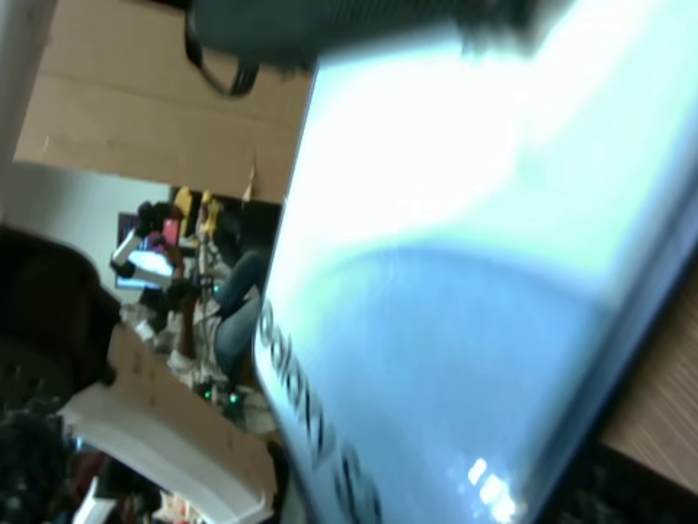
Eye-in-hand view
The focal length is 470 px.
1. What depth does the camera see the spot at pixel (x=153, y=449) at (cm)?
29.8
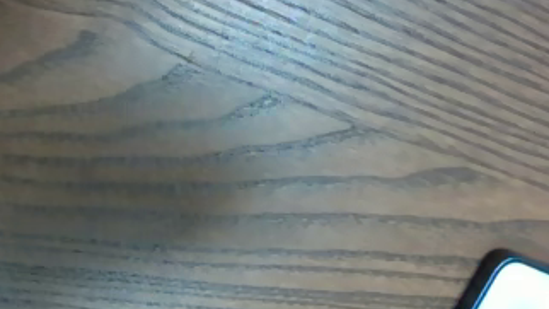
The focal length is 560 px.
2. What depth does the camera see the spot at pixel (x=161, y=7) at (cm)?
17.4
